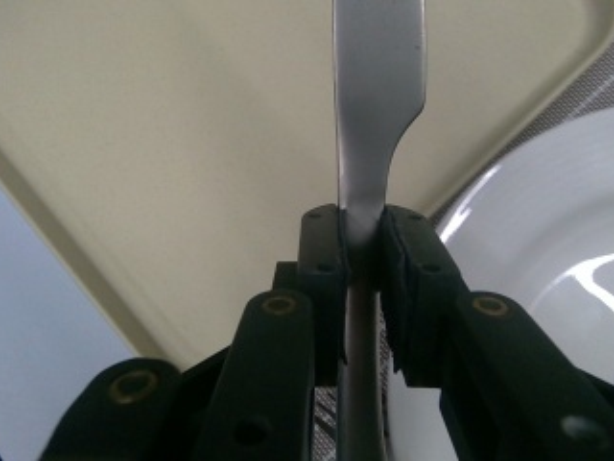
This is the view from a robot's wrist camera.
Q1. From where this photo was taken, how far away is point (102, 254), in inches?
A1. 7.8

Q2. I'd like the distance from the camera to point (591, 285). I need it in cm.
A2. 16.6

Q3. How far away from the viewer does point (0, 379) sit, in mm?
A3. 200

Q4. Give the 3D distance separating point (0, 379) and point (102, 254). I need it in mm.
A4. 74

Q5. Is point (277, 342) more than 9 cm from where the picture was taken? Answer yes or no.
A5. no

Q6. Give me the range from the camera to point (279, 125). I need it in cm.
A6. 19.5

